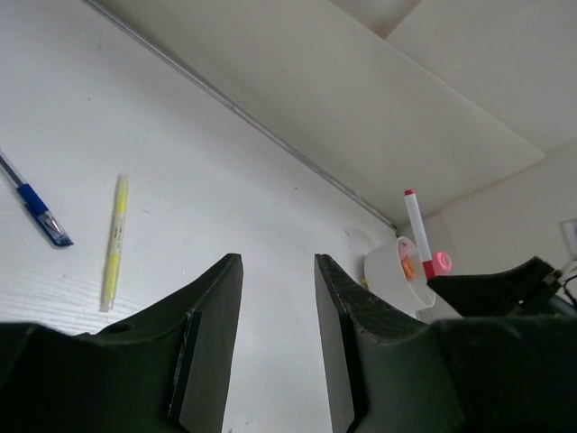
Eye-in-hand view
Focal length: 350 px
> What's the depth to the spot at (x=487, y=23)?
54.5 cm
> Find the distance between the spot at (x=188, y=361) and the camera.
7.4 cm
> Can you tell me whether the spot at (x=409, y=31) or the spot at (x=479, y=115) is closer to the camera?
The spot at (x=409, y=31)
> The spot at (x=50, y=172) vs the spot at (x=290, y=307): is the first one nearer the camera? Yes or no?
Yes
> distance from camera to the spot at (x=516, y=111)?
69.9 cm
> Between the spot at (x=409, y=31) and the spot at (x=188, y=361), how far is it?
61.8 cm
